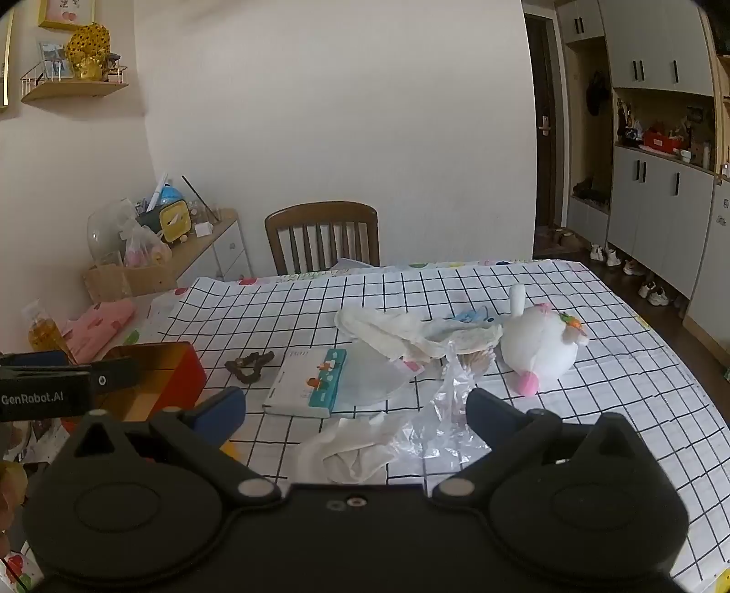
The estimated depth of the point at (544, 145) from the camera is 255 cm.
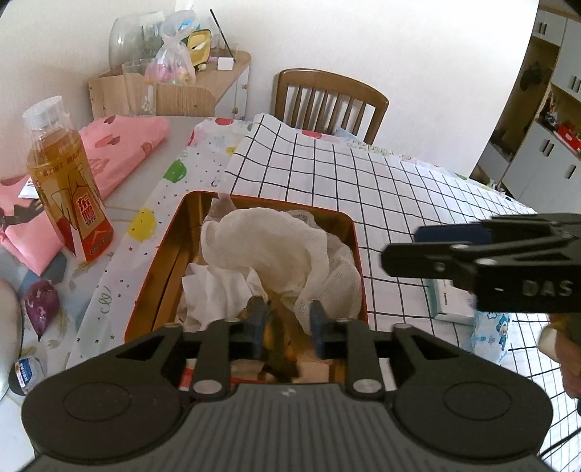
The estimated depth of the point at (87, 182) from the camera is 22 cm.
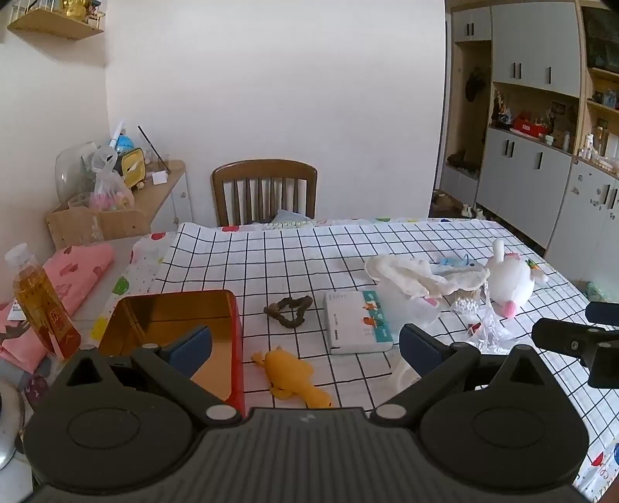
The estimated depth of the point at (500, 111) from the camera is 206 cm.
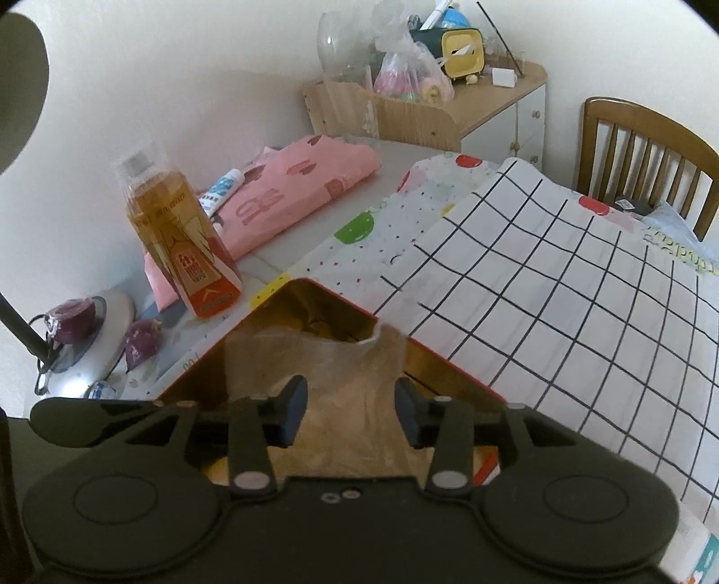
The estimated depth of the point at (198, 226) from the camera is 28 cm.
